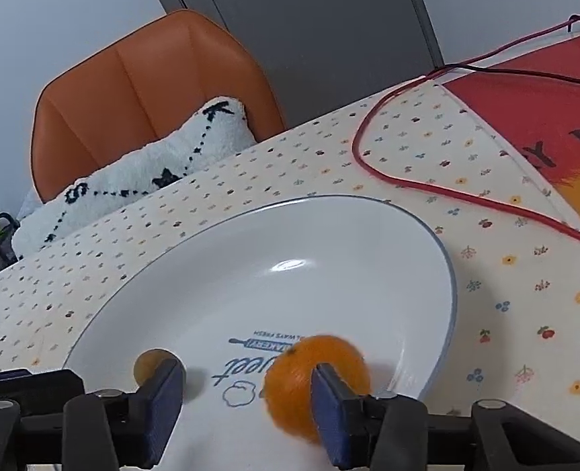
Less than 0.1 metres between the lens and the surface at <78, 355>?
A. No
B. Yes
A
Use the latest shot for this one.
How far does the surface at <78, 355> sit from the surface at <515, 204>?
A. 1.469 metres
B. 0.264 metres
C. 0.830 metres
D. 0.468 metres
B
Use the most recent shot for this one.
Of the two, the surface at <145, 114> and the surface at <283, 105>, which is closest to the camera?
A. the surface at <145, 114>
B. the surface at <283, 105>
A
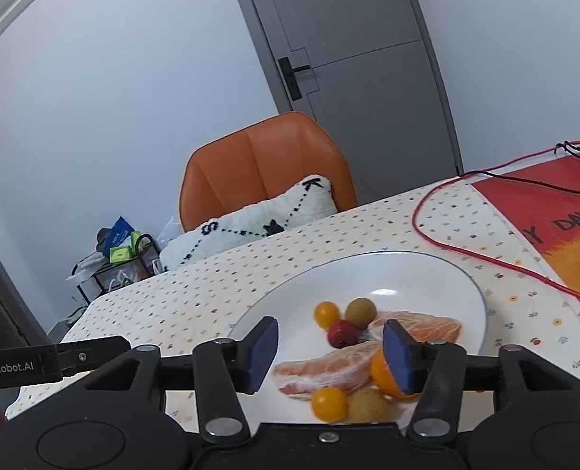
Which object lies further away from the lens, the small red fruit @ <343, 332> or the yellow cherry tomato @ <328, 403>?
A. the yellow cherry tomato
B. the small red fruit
B
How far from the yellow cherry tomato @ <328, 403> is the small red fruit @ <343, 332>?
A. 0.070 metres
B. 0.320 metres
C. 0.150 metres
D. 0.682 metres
A
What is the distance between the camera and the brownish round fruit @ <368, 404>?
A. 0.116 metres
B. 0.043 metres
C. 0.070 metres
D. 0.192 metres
D
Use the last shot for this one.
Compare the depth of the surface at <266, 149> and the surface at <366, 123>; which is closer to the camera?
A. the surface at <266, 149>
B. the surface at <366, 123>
A
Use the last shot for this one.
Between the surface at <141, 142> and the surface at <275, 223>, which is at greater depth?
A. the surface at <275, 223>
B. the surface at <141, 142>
B
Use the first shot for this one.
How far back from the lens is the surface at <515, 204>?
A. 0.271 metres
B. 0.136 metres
A
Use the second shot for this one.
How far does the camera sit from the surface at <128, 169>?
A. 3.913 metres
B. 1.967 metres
B
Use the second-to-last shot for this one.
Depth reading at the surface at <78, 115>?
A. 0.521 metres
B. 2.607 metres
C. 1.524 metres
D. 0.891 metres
D
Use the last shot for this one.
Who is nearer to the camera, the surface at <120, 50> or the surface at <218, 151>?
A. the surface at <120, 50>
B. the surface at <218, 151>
B
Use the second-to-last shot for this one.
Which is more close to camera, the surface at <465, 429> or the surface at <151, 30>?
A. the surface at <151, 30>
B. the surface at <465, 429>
B
